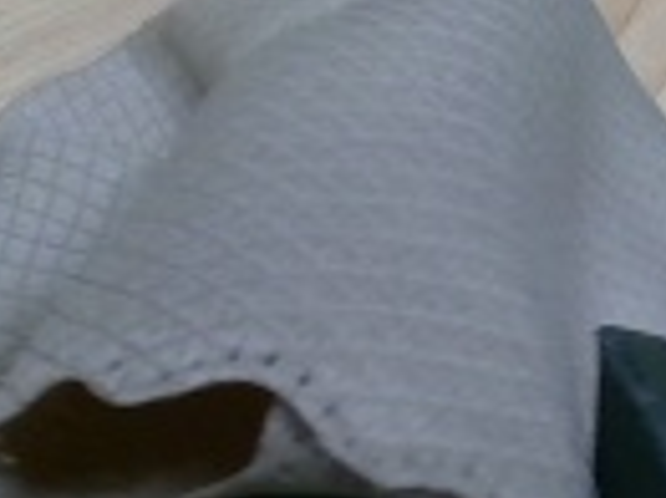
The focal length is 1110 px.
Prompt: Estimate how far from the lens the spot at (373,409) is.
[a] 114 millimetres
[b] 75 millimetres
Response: [b]

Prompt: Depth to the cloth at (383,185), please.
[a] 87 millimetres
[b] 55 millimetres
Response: [a]

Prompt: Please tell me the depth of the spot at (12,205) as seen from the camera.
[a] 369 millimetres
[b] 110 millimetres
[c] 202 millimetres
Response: [b]

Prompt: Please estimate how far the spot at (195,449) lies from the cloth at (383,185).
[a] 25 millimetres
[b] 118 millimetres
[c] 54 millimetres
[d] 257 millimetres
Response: [a]

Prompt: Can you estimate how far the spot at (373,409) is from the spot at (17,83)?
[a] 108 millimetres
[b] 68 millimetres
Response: [a]

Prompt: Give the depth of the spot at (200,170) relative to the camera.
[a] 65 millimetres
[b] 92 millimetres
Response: [b]

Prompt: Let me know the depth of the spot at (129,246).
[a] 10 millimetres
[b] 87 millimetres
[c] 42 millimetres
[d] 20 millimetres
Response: [b]

